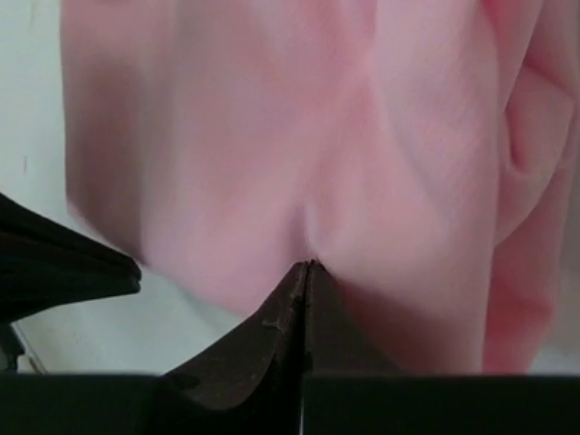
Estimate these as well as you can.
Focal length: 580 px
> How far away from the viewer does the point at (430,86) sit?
Depth: 109 mm.
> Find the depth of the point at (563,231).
Its depth is about 127 mm.
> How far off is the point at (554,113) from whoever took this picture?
Approximately 114 mm.
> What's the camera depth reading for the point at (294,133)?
Roughly 159 mm.
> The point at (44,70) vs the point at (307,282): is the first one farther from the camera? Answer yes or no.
Yes.
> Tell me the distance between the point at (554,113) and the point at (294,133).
About 70 mm, straight-line.
